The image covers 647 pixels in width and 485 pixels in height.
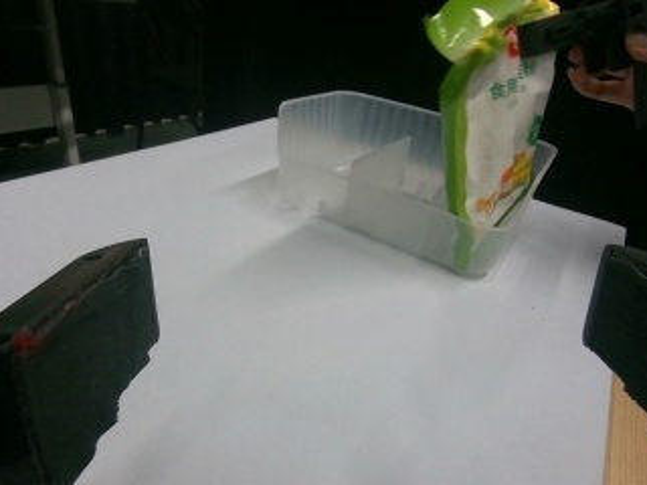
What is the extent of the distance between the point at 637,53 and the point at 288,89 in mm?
964

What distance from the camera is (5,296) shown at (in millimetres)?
271

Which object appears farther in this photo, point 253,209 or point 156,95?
point 156,95

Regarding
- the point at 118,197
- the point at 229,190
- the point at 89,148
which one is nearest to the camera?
the point at 118,197

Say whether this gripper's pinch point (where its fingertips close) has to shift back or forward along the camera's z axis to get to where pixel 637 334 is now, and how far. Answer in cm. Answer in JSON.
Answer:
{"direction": "back", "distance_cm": 3.9}

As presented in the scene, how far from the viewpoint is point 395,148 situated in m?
0.437

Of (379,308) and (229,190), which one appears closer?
(379,308)

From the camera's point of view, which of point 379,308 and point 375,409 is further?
point 379,308

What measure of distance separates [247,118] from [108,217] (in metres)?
1.058

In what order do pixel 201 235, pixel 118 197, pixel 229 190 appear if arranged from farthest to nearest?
pixel 229 190, pixel 118 197, pixel 201 235

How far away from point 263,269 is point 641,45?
0.313m

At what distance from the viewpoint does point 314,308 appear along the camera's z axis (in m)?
0.300

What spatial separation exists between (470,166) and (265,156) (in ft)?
0.957

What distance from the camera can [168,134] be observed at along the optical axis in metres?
2.489

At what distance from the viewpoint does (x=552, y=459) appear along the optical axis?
0.219 m

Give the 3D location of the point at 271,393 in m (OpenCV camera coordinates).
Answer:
(-0.027, 0.080, 0.233)

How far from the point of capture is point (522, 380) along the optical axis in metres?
0.264

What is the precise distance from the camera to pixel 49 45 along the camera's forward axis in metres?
1.486

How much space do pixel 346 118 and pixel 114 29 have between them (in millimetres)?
2176

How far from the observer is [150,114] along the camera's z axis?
100.62 inches

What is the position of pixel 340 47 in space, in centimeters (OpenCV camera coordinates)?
(3.9, -44.1, 98.5)

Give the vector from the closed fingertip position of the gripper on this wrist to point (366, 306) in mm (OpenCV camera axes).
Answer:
(19, 38, 196)

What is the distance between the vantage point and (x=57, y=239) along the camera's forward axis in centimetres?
33.1

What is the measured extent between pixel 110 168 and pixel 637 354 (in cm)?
47.8

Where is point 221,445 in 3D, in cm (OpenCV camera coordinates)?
(-4.8, 9.5, 20.4)

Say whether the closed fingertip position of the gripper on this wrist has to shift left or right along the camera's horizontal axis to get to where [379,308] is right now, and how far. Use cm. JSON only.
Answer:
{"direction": "right", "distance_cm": 2.8}

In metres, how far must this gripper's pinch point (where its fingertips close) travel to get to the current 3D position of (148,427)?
0.157
